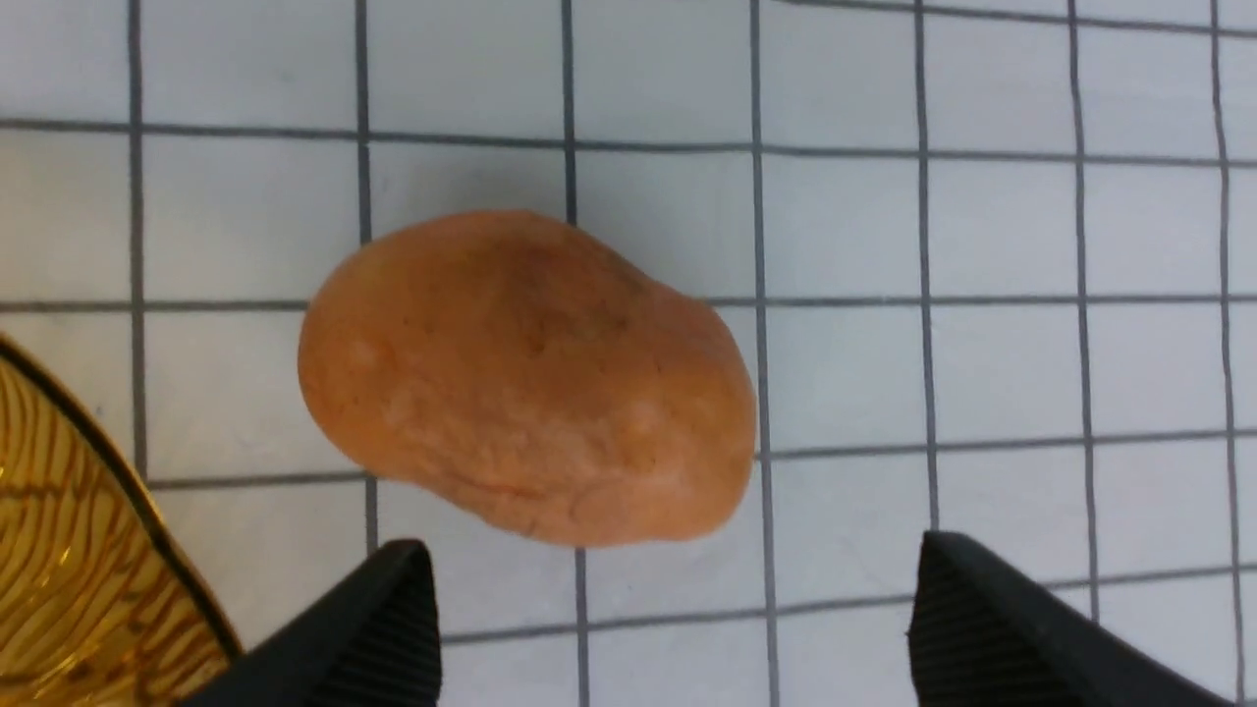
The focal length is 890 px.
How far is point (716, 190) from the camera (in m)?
0.219
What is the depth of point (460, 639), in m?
0.205
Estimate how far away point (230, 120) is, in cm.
19.4
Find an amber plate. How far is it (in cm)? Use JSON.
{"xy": [115, 629], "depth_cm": 18.5}
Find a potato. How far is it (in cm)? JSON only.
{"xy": [525, 381], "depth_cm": 15.5}
